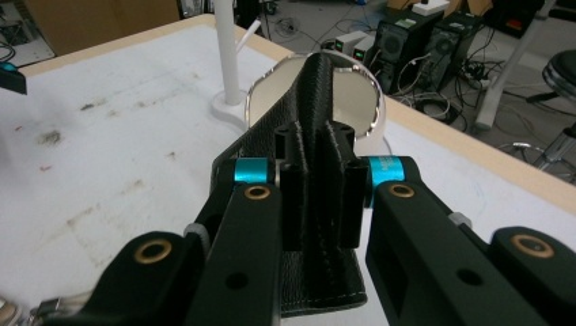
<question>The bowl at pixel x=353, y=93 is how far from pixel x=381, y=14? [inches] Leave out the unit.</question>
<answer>105.3</answer>
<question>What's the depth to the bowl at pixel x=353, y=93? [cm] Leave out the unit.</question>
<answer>26.6</answer>
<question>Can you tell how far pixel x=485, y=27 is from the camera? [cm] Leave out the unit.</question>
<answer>229.5</answer>
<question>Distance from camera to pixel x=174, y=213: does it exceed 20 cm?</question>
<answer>Yep.</answer>
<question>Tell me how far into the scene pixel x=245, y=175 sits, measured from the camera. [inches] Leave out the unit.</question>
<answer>3.5</answer>
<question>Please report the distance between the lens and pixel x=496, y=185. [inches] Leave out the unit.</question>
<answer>12.9</answer>
